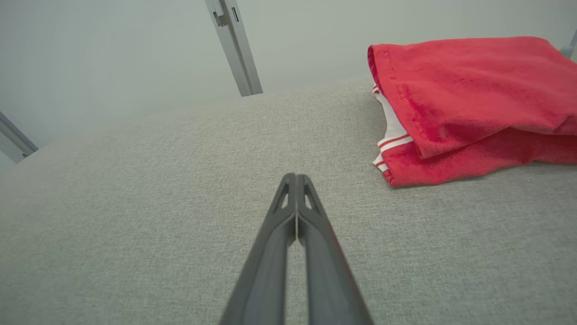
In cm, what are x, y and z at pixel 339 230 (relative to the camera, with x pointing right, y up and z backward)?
(4.0, -5.3, -17.4)

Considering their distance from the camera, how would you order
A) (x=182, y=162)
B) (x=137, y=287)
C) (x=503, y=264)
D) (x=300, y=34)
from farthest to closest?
(x=300, y=34), (x=182, y=162), (x=137, y=287), (x=503, y=264)

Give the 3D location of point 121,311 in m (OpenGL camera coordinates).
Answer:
(-0.127, -0.114, -0.166)

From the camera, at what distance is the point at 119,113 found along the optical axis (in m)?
0.794

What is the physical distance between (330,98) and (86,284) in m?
0.348

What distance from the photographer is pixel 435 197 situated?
0.177m

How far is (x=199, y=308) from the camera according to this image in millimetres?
157

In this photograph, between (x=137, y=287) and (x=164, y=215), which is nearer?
(x=137, y=287)

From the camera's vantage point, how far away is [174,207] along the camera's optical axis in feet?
0.743

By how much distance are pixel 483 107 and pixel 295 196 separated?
176mm

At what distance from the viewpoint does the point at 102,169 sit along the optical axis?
0.319m

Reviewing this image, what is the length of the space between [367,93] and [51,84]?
3.346 ft

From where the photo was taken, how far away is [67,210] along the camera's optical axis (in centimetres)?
26.7

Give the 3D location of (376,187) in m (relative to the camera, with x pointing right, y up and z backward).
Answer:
(0.077, -0.021, -0.195)

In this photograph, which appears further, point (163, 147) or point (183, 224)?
point (163, 147)

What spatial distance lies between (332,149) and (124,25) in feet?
2.430

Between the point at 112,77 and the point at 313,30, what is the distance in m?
0.656

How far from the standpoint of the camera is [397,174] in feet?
0.602

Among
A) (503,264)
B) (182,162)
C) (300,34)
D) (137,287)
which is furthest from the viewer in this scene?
(300,34)

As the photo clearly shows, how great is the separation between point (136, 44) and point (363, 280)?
2.721 ft

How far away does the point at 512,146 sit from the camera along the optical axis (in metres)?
0.175

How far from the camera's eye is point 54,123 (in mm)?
825

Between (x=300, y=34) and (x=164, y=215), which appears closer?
(x=164, y=215)
